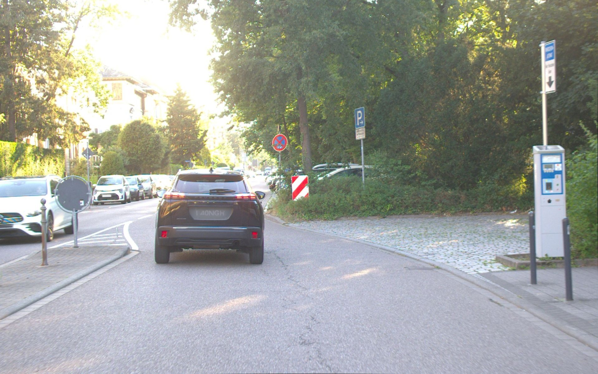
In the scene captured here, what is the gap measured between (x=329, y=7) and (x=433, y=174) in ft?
20.9

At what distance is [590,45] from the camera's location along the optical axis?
28.0 m

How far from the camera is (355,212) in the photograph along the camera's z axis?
31.8 m

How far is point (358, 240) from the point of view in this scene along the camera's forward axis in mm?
24141

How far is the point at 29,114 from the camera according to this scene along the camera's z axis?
203ft

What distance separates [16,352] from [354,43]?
26670 millimetres

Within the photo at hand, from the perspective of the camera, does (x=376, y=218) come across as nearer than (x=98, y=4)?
Yes

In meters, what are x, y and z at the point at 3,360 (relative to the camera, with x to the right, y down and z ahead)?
(-2.33, 1.40, 8.47)

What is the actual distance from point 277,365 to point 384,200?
23.6m

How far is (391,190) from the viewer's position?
32229 mm

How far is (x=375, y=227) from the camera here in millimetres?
27843

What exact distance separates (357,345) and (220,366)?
1564mm

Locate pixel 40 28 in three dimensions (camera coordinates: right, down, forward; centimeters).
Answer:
(-1494, -893, 6204)

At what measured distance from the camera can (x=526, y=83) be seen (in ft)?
105

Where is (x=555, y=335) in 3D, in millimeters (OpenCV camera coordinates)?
(2464, 1442, 10157)

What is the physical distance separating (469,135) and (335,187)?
4.37 metres

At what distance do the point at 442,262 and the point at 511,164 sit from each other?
586 inches

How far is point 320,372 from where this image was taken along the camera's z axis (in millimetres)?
8223

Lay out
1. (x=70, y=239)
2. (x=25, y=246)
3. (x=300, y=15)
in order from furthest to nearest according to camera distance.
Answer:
(x=300, y=15) → (x=70, y=239) → (x=25, y=246)

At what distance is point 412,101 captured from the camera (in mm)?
32211

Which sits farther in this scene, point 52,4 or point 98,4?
point 98,4

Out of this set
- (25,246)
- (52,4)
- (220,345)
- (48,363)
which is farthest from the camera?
(52,4)

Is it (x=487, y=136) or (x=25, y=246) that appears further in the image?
(x=487, y=136)
